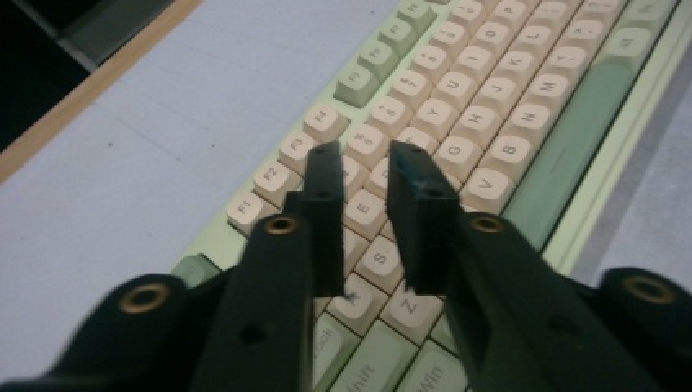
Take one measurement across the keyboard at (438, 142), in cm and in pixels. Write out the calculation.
Physical size ≈ 13.6 cm
Opposite edges: (345, 65), (576, 256)
Size in pixels = sqrt((576 - 345)^2 + (256 - 65)^2) = 300 px
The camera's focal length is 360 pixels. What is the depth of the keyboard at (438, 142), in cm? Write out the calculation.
Distance from the camera = focal length * physical size / size in pixels = 360 * 13.6 / 300 = 16.3 cm
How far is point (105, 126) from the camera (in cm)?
29.9
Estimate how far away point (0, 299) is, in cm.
22.9
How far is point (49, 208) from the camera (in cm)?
26.5
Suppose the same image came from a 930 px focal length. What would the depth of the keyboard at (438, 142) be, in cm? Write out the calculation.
Distance from the camera = focal length * physical size / size in pixels = 930 * 13.6 / 300 = 42.2 cm
